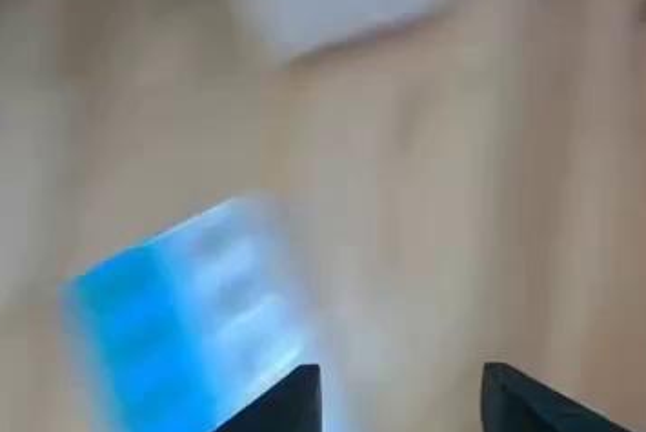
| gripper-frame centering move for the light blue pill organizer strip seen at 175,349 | Left by 0.084 meters, then down by 0.052 meters. |
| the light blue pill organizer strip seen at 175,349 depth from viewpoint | 0.246 meters. |
